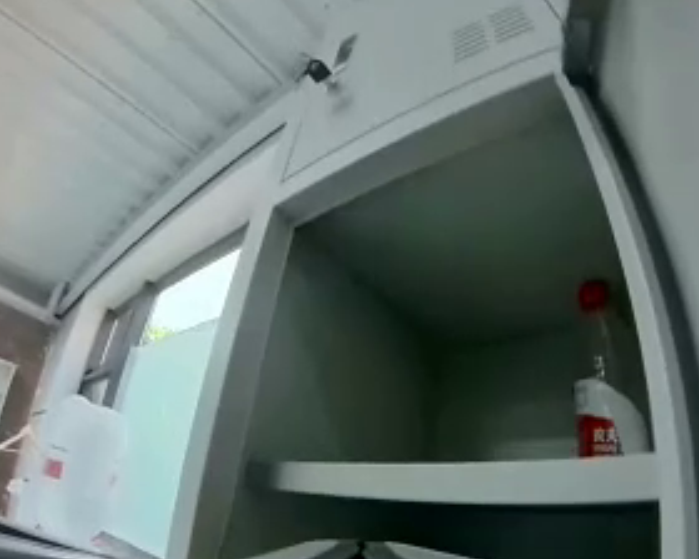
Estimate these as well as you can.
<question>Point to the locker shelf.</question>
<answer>(475, 480)</answer>
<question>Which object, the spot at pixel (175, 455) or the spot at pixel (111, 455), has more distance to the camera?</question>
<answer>The spot at pixel (175, 455).</answer>
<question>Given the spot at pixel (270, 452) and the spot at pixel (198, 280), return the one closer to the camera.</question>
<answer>The spot at pixel (270, 452).</answer>
